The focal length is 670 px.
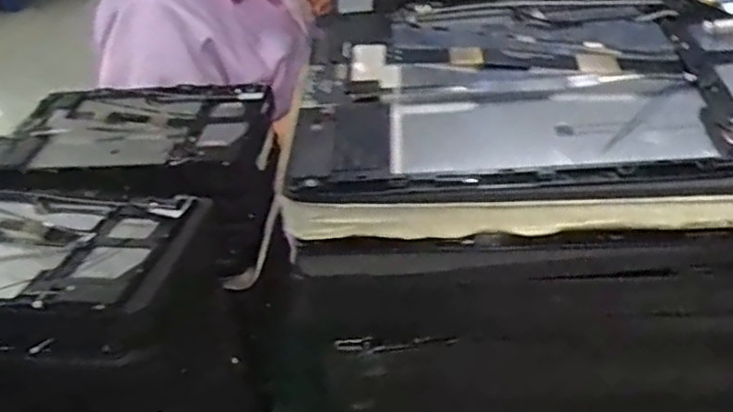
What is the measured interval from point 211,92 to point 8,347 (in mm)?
341

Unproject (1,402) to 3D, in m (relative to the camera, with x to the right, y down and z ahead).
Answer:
(-0.235, 0.126, 0.430)

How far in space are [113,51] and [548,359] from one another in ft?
2.420

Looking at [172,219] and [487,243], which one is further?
[172,219]

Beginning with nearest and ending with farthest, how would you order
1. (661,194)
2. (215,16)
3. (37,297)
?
(661,194) → (37,297) → (215,16)

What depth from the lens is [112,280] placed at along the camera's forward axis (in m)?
0.431

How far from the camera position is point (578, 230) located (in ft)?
0.922

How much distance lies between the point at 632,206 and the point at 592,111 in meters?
0.054

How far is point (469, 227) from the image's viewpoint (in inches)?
11.12

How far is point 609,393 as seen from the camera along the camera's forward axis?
1.174 ft

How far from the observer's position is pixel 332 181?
0.913 ft

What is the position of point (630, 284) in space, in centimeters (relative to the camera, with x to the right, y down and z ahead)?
(11.6, 3.5, 29.7)

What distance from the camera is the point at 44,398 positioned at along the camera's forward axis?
1.402 ft

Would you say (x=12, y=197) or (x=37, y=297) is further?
(x=12, y=197)

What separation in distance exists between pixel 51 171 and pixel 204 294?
17.1 cm

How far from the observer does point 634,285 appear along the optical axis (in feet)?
0.977

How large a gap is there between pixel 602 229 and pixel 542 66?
0.310ft

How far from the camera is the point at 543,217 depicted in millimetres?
278

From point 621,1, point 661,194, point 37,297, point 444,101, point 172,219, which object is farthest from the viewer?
point 172,219

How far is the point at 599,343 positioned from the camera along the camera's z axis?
32.5 centimetres

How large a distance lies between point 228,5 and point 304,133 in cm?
69.2

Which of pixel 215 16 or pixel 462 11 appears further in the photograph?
pixel 215 16

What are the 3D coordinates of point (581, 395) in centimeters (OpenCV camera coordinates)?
(11.5, 10.1, 35.9)
